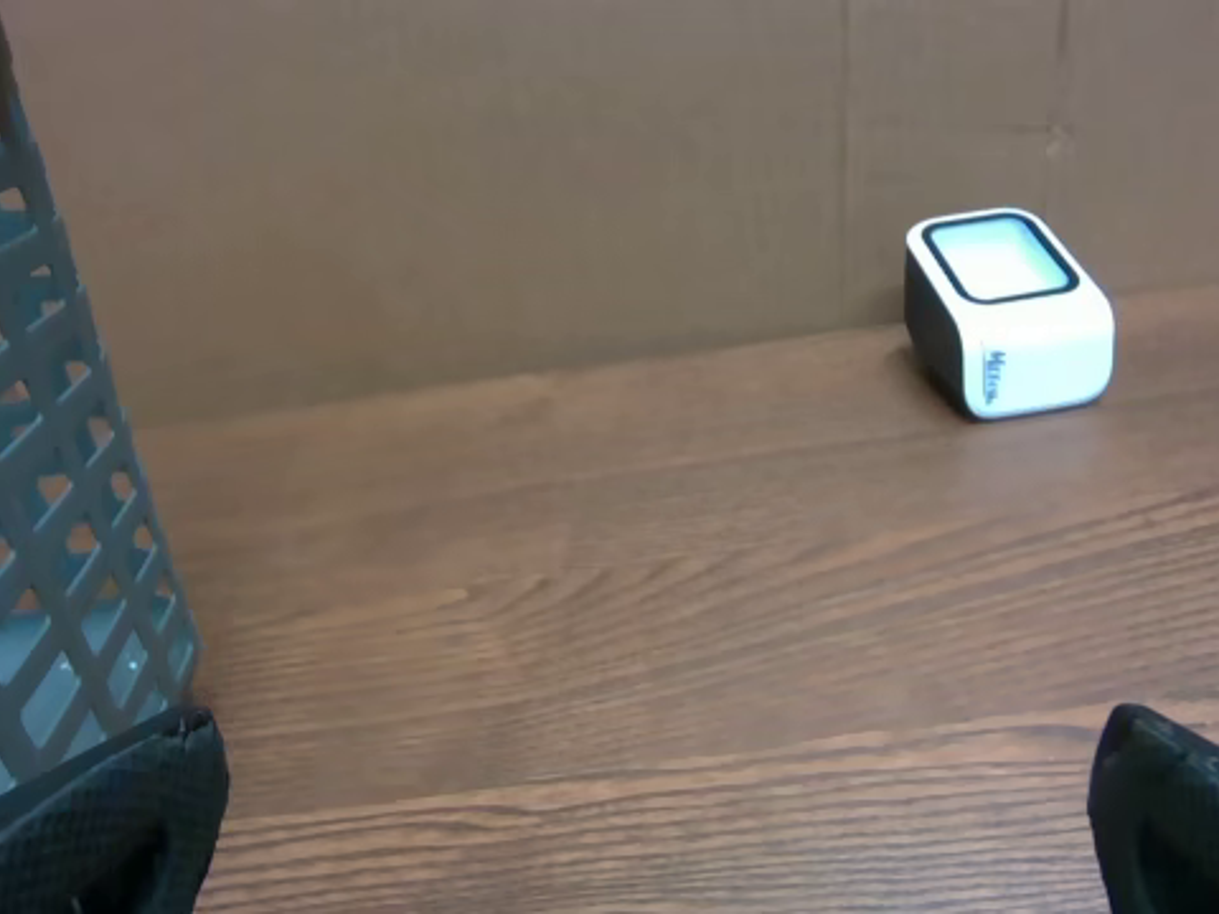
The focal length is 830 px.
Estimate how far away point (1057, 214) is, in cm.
60.0
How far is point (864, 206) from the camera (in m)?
0.593
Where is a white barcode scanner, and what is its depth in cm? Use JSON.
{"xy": [1009, 313], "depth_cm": 46.6}
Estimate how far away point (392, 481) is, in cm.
51.3
